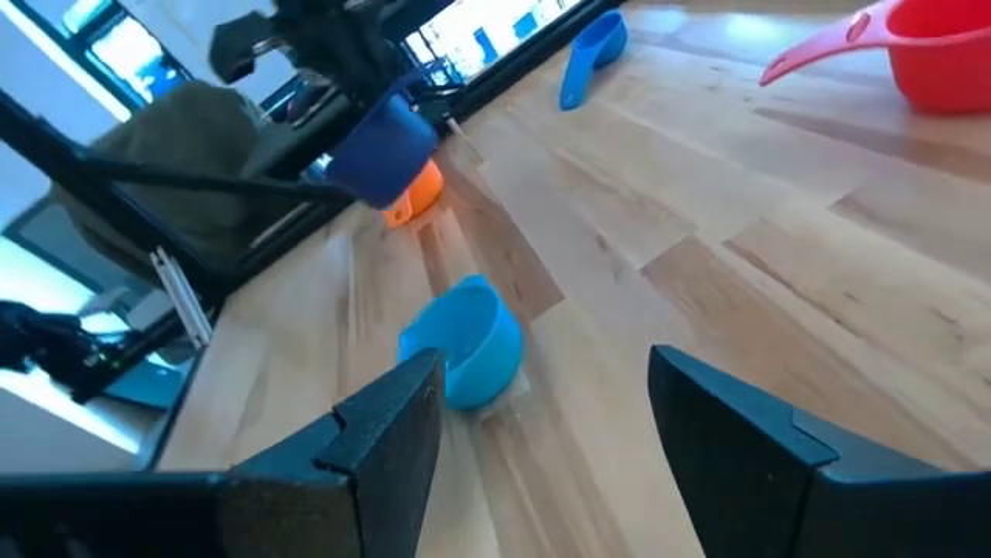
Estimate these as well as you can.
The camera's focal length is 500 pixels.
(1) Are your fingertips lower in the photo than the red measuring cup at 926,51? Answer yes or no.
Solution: yes
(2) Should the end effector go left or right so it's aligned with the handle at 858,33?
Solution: right
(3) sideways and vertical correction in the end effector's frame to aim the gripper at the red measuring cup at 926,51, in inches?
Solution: 7.4 in right, 2.9 in up
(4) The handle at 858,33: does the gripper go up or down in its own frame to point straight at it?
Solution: up
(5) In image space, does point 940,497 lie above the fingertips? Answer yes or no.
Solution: no
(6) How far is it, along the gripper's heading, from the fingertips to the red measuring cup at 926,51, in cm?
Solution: ~16.2 cm
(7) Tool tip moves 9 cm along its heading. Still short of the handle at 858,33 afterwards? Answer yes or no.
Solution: yes
